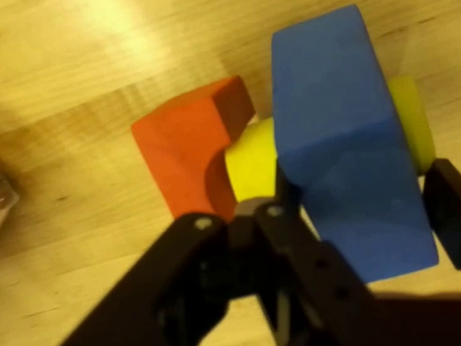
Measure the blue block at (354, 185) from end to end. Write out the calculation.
True size: about 10.7 cm
Edges: (299, 23), (385, 277)
Size in pixels = sqrt((385 - 299)^2 + (277 - 23)^2) = 268 px
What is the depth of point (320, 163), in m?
0.142
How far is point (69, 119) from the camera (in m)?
0.275
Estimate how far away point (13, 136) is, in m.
0.284
